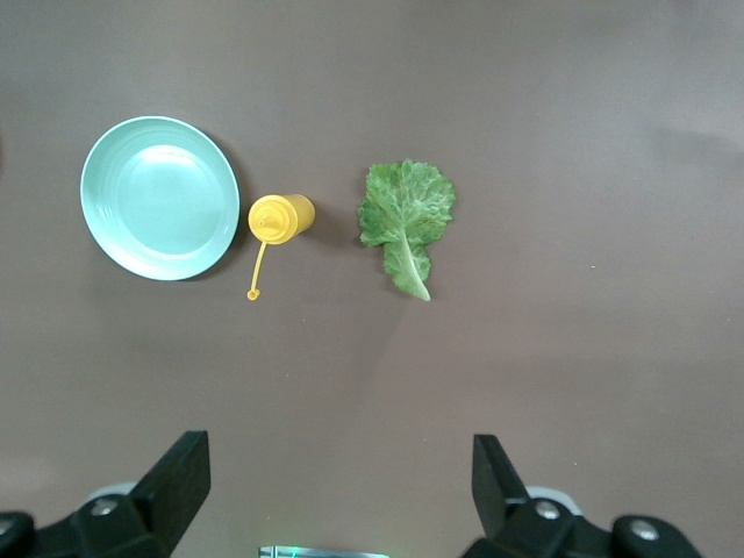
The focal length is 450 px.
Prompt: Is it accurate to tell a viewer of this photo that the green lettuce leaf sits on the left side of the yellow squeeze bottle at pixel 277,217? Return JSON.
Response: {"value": "no"}

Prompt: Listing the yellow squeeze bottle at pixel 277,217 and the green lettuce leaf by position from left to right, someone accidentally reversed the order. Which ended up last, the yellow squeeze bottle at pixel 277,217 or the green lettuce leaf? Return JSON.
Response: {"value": "the yellow squeeze bottle"}

